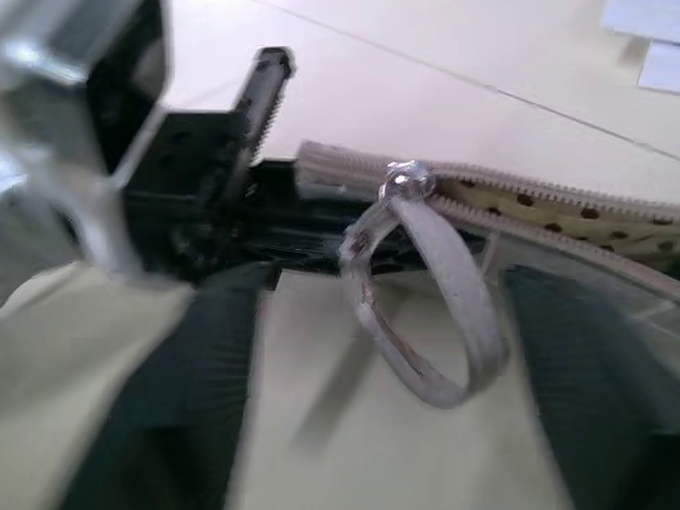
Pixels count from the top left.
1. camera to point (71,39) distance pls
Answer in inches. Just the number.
3.7
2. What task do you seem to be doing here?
I seem to be working on a zipper, probably to grip its pull and open or close it.
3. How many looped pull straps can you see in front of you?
Just one
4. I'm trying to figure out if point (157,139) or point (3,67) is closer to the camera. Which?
point (3,67)
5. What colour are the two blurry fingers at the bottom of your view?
They are black.
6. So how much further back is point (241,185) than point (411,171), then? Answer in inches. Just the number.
1.5
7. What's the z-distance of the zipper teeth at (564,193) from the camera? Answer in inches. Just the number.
4.8
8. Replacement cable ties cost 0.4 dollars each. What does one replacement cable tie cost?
0.4 dollars
